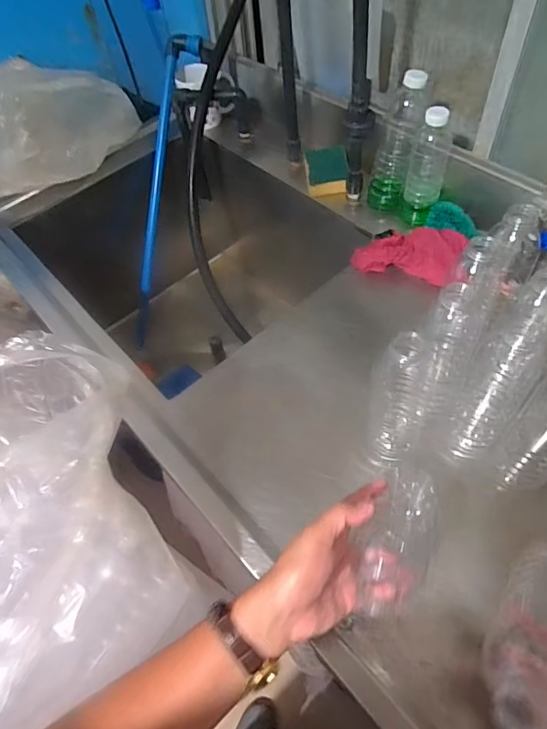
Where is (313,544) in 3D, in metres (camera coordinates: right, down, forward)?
(0.030, 0.136, 0.360)

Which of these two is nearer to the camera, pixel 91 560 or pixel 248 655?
pixel 248 655

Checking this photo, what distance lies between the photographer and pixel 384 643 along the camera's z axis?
1.541 feet

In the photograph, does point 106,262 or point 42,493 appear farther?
point 106,262

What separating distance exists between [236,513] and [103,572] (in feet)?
0.614

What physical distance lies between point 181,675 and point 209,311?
93.6 cm

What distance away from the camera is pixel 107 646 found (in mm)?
377

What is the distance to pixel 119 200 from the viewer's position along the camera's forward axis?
104.7 cm

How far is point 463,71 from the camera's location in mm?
763

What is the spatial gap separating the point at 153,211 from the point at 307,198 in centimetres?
35.9

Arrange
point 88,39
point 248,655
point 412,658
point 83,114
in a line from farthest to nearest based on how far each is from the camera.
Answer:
1. point 88,39
2. point 83,114
3. point 412,658
4. point 248,655

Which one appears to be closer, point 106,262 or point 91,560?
point 91,560

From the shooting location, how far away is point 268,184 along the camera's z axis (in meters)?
1.066

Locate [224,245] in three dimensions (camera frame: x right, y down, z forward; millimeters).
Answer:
(-131, -320, 1286)

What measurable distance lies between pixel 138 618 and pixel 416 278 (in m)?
0.563

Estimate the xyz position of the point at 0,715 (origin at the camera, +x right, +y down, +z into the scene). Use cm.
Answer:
(-18.8, 24.2, 33.0)

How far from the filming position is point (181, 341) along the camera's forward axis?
46.60 inches

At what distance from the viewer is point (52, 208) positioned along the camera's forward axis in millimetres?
949

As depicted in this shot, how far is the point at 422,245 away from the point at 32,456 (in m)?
0.577

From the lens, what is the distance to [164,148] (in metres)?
1.002

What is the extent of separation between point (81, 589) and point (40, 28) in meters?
1.218

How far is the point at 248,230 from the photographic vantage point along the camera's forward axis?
1.201 meters

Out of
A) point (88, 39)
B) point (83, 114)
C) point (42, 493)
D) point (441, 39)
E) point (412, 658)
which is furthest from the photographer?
point (88, 39)
